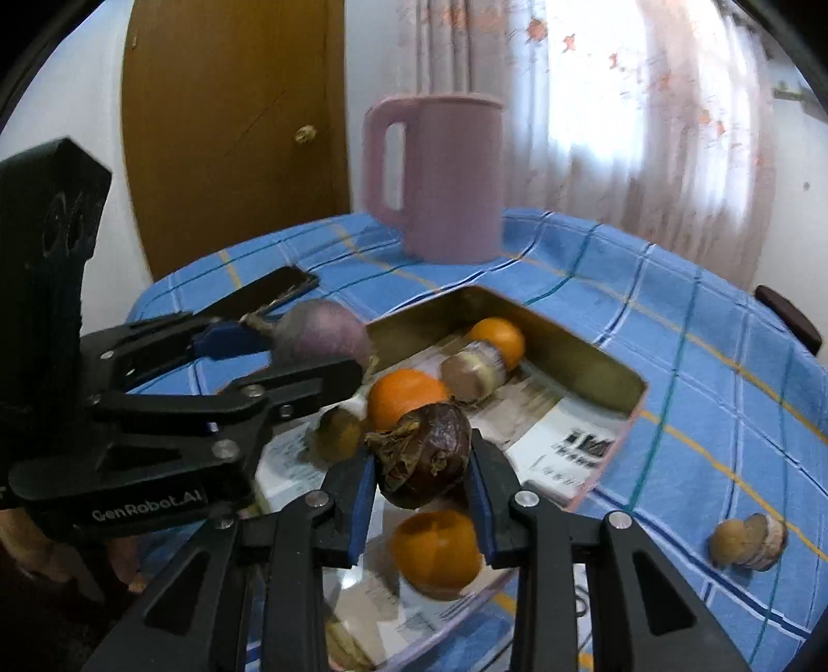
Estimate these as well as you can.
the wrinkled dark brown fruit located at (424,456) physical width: 3 cm
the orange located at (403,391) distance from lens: 16 cm
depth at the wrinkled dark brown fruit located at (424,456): 9 cm
